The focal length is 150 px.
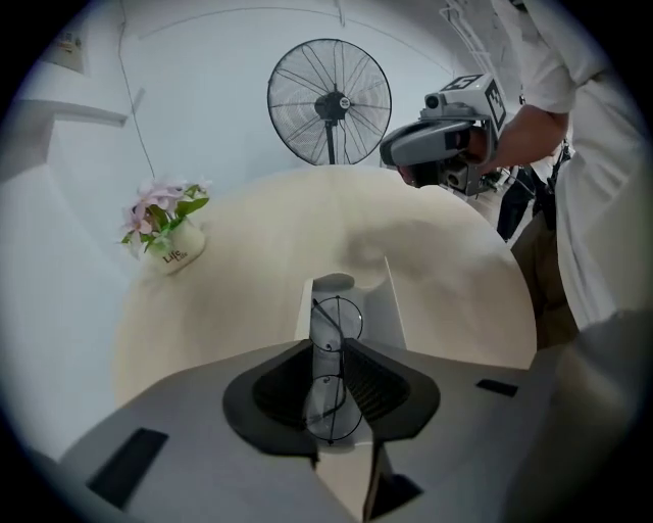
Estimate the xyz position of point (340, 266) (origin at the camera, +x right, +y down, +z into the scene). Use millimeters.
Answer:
(20, 5, 226)

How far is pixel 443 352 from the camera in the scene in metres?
0.13

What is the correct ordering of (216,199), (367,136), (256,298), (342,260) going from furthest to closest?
(367,136)
(216,199)
(342,260)
(256,298)

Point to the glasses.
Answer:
(336, 320)

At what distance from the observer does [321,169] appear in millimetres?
635

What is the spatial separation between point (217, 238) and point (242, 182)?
3.694 ft

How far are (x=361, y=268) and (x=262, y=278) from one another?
0.15 m

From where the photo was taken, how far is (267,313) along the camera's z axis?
18.2 centimetres

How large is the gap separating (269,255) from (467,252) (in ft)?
1.16

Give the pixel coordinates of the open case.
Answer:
(392, 307)

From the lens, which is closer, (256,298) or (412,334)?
(412,334)

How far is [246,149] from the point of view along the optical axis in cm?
99.0

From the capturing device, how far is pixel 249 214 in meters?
0.39

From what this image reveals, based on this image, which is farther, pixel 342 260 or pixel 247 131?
pixel 247 131

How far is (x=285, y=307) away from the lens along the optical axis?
0.18m

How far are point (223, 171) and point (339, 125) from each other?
93.7 centimetres

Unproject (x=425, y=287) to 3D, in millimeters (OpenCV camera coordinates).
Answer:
(134, 34, 185)

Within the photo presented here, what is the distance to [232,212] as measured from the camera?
0.41m

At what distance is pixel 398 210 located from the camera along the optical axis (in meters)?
0.33
